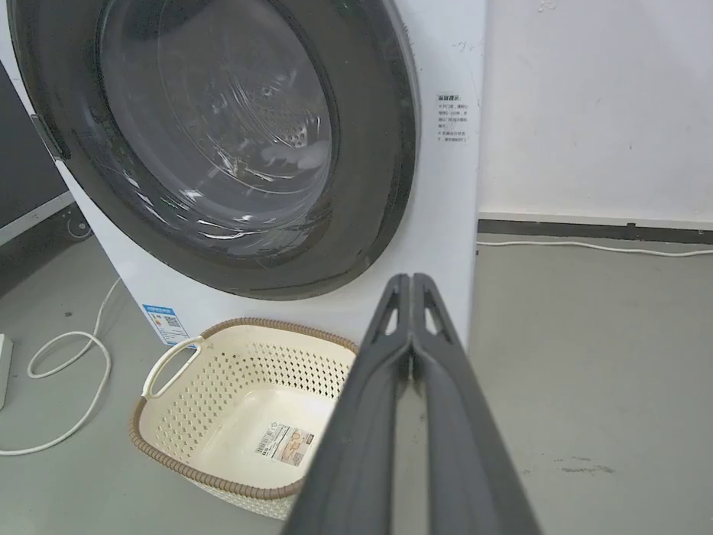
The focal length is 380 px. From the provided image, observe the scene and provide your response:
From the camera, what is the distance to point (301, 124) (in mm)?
452

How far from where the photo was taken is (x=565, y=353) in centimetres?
67.8

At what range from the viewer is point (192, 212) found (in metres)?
0.555

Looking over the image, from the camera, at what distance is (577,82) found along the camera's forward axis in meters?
0.759

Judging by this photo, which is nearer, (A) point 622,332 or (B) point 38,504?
(B) point 38,504

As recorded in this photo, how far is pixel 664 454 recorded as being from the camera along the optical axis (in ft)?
1.651

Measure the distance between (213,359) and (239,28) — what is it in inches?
19.36

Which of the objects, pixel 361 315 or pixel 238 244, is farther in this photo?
pixel 361 315

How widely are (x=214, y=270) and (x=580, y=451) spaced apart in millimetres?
612

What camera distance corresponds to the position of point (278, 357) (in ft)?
2.212

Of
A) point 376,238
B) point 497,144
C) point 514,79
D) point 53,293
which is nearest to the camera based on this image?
point 376,238

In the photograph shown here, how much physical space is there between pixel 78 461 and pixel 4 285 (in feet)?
2.657

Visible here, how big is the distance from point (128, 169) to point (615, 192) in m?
1.007

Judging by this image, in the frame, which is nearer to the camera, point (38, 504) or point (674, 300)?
point (38, 504)

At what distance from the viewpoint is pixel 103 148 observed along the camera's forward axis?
51.9 cm

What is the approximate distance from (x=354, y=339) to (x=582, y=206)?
2.332 ft

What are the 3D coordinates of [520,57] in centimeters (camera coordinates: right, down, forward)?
(35.8, -46.1, 77.3)

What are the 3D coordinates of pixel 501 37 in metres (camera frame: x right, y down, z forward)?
(0.309, -0.496, 0.759)

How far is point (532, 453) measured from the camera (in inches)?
21.50

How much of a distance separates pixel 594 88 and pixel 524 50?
0.176 metres

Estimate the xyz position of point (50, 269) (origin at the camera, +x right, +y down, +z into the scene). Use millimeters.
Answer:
(-928, 5, 1222)

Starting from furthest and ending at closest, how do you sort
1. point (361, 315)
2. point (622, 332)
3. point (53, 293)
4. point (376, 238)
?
point (53, 293)
point (622, 332)
point (361, 315)
point (376, 238)

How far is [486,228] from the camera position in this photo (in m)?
1.026
